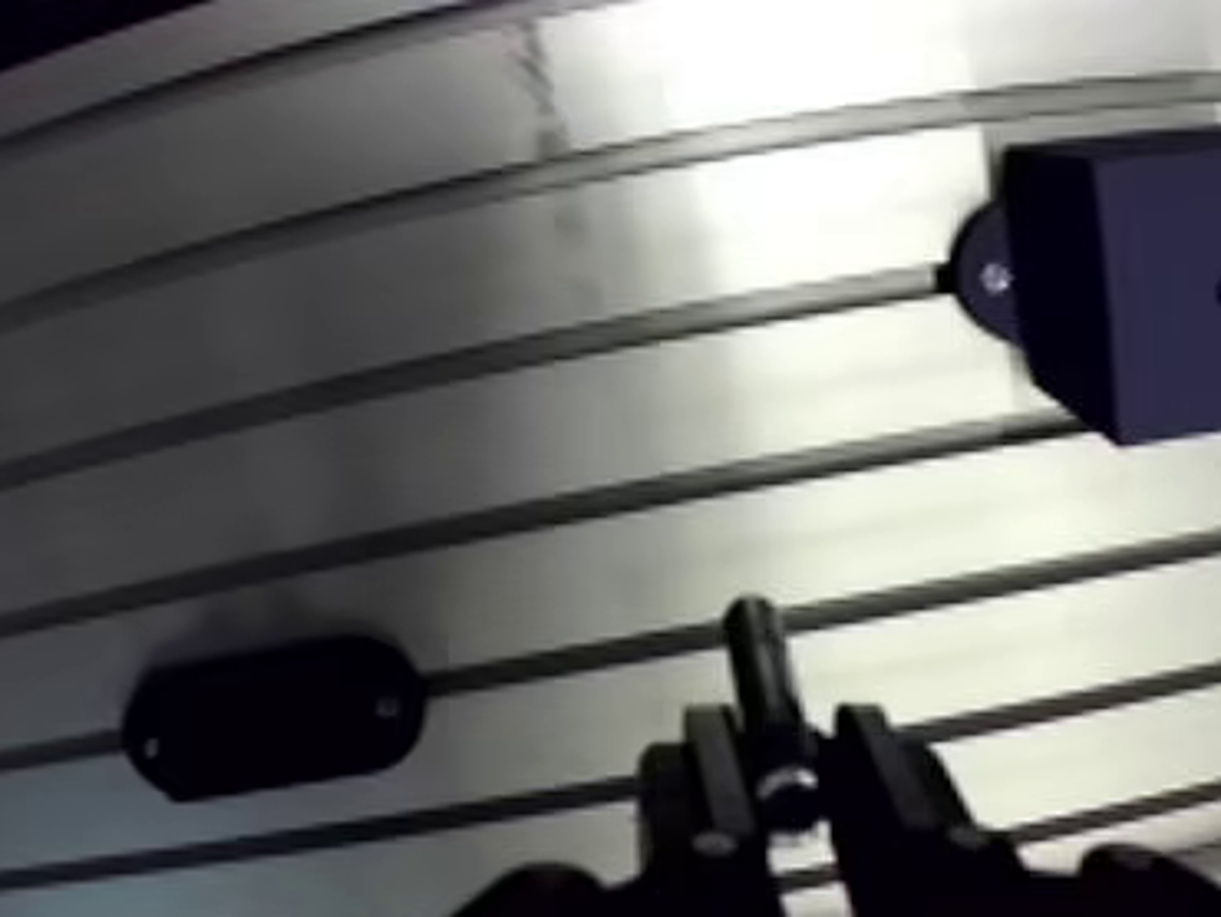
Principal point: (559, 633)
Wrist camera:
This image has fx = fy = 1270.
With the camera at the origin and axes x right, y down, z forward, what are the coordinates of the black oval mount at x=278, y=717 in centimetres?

-8.8, 2.7, 39.3

